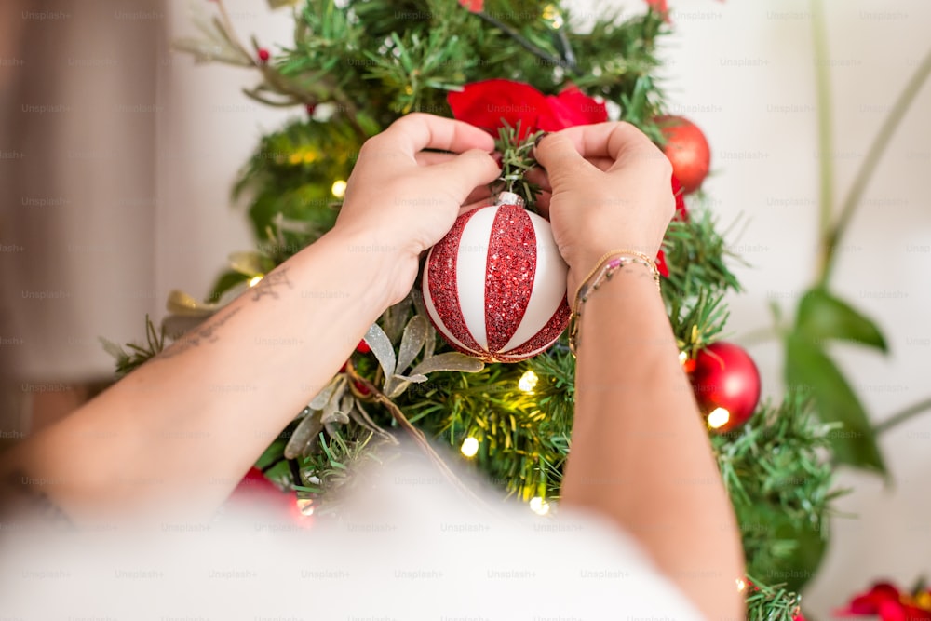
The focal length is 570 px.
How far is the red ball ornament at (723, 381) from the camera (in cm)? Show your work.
Opposite edges: (709, 344), (741, 425)
Actual size ≈ 9.4 cm
Apparent size = sqrt((741 - 709)^2 + (425 - 344)^2) = 87 px
Distance from the camera = focal length * actual size / apparent size = 570 * 9.4 / 87 = 61.6 cm
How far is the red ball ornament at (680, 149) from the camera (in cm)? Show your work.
Opposite edges: (665, 115), (694, 191)
Actual size ≈ 8.9 cm
Apparent size = sqrt((694 - 665)^2 + (191 - 115)^2) = 81 px
Distance from the camera = focal length * actual size / apparent size = 570 * 8.9 / 81 = 62.6 cm
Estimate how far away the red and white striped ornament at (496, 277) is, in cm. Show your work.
Opposite edges: (502, 192), (501, 363)
Actual size ≈ 14.4 cm
Apparent size = sqrt((502 - 501)^2 + (363 - 192)^2) = 171 px
Distance from the camera = focal length * actual size / apparent size = 570 * 14.4 / 171 = 48.0 cm
